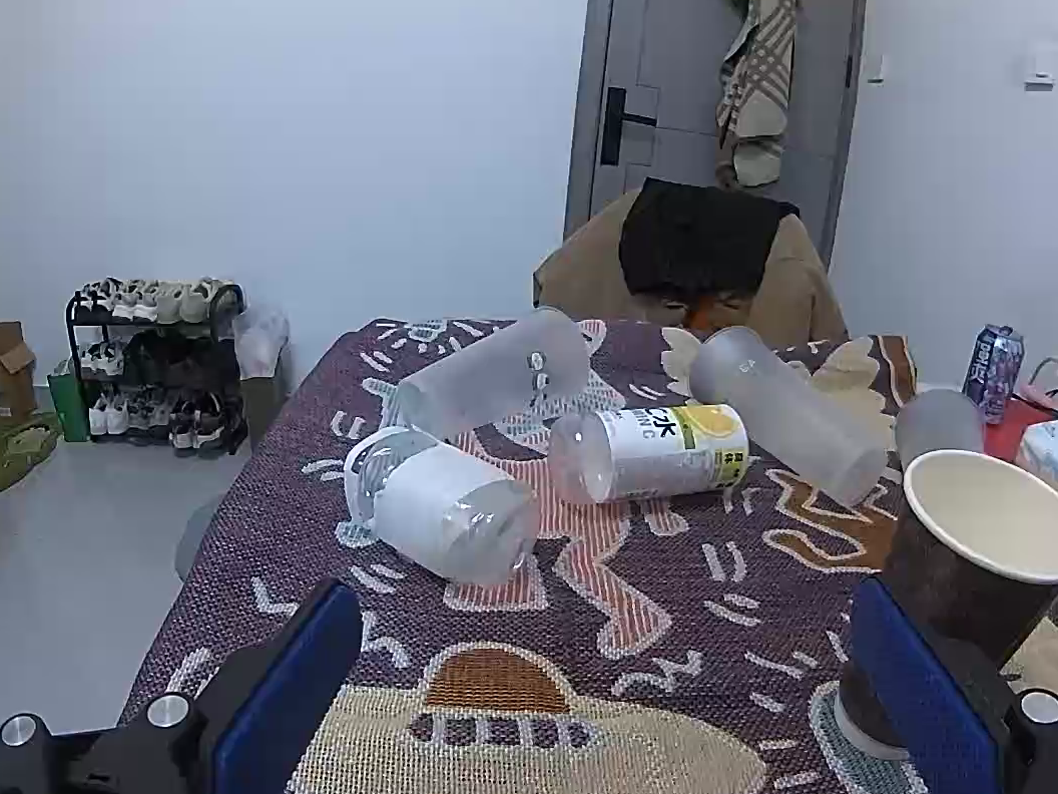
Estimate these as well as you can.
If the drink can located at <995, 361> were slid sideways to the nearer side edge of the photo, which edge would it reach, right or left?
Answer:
right
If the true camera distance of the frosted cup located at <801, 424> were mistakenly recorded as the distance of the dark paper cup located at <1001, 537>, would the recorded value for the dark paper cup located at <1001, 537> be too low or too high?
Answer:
too high
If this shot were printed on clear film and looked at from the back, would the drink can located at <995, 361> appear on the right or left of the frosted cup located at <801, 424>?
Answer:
left
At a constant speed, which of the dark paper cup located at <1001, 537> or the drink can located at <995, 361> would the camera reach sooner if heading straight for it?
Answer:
the dark paper cup
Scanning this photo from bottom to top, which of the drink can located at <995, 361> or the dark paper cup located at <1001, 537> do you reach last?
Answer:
the drink can
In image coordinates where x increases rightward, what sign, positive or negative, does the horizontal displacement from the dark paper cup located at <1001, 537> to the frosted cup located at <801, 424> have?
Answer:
negative
